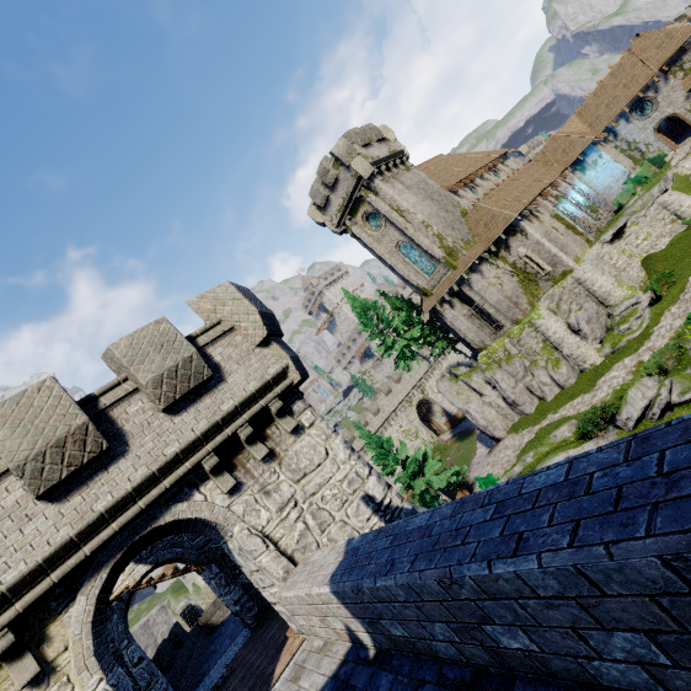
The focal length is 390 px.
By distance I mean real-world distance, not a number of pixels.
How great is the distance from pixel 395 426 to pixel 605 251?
1324 inches

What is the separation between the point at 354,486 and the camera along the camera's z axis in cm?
957

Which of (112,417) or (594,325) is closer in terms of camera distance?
(112,417)

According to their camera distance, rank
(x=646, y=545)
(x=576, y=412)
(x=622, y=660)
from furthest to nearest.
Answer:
(x=576, y=412) → (x=622, y=660) → (x=646, y=545)

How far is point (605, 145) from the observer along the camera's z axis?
38.2m

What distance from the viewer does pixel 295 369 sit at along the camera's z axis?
10027mm

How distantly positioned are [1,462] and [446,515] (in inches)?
302

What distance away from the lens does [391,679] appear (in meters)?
4.64

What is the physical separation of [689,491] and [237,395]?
27.2 ft

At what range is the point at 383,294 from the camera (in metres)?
42.8

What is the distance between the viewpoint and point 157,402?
805 cm

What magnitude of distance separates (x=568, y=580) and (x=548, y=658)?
1045 mm

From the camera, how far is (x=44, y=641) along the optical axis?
244 inches

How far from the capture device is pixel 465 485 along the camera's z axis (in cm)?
3315

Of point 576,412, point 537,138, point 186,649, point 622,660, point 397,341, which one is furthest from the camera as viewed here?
point 537,138

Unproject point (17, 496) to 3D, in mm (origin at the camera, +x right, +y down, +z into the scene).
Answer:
(-5723, 2624, 6612)

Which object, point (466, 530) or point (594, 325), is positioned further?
point (594, 325)

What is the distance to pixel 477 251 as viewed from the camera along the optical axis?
30771 mm

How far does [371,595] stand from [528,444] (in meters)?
25.7

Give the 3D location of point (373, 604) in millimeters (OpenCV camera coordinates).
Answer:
(302, 2947, 4555)

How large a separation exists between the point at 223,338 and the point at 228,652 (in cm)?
1252

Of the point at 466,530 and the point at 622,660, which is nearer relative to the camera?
the point at 622,660

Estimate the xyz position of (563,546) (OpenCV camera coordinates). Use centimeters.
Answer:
(126, 117, 238)
